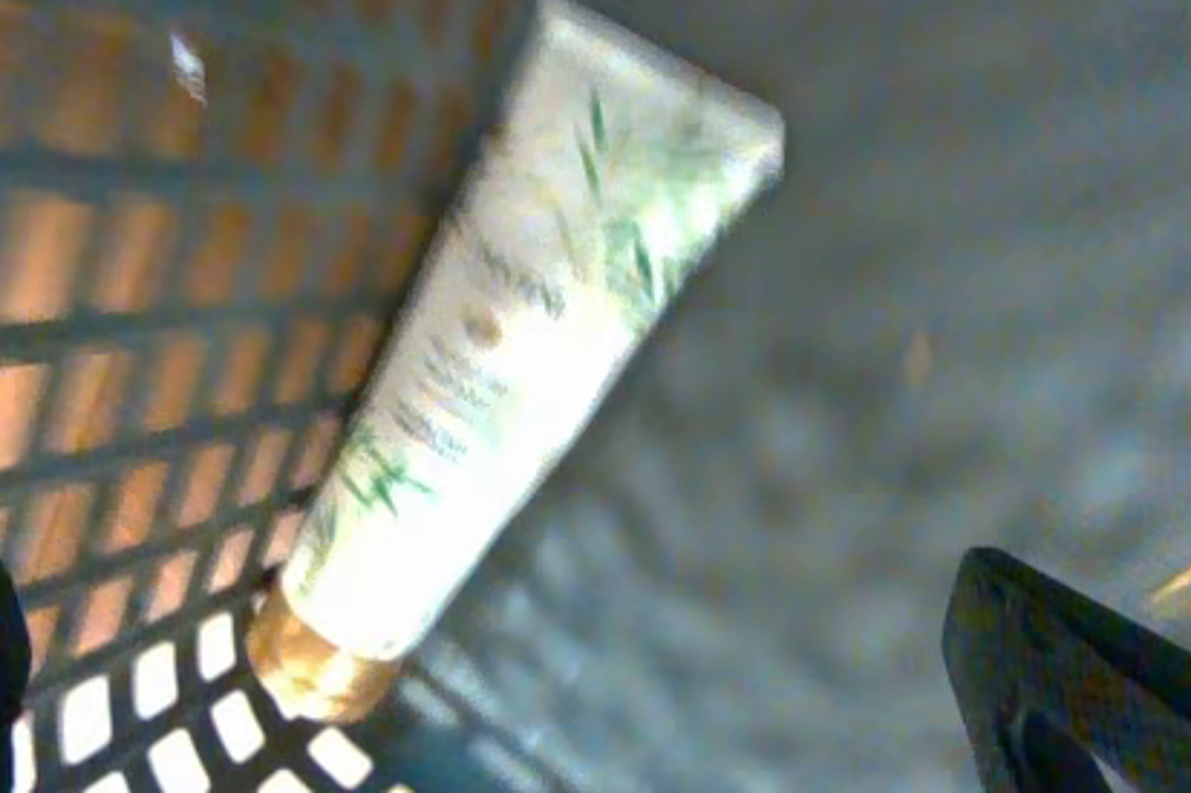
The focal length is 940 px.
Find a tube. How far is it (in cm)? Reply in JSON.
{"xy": [635, 154], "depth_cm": 24.9}
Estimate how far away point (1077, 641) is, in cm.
7.5
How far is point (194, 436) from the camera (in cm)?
23.8
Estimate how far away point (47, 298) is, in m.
0.18
